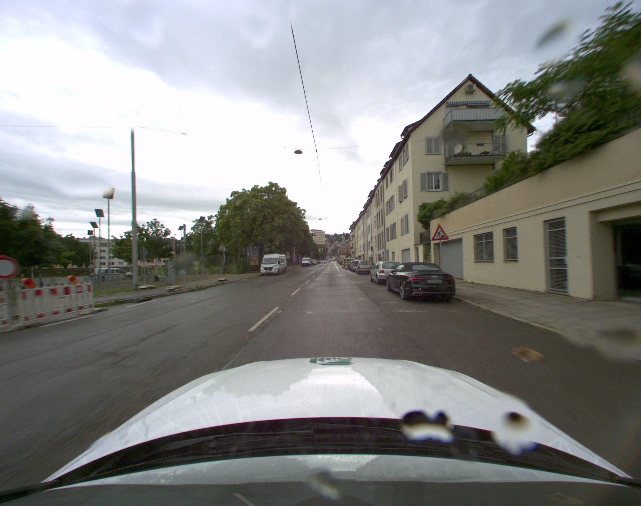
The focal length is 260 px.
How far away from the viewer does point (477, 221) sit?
42.9ft

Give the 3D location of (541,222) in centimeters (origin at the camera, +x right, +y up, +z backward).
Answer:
(780, 107, -905)

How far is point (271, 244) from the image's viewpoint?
3476cm

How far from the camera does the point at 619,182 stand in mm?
6574

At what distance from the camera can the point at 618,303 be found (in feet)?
21.4

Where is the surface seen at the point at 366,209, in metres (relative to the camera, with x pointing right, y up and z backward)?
(10.26, 9.62, -58.56)

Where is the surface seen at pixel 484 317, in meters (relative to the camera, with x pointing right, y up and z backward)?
(4.22, -1.65, -6.57)

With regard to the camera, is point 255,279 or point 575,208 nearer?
point 575,208

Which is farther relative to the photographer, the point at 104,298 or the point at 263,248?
the point at 263,248

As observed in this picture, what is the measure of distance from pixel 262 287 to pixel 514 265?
12.5 meters

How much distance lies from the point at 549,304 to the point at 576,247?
207 centimetres

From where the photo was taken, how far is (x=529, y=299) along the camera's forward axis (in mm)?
7966

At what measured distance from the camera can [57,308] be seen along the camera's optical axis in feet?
27.2

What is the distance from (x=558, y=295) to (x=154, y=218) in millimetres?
30777

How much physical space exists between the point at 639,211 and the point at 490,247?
305 inches

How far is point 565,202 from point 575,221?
0.72 meters

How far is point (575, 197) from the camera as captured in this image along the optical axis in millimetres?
7744

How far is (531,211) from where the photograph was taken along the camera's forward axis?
376 inches

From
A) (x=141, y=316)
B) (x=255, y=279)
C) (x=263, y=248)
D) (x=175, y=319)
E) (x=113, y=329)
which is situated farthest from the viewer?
(x=263, y=248)

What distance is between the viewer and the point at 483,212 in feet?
41.5

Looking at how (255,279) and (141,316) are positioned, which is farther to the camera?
(255,279)

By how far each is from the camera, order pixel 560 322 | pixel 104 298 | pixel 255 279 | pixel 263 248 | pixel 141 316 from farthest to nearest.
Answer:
pixel 263 248 → pixel 255 279 → pixel 104 298 → pixel 141 316 → pixel 560 322

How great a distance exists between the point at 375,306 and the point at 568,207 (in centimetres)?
677
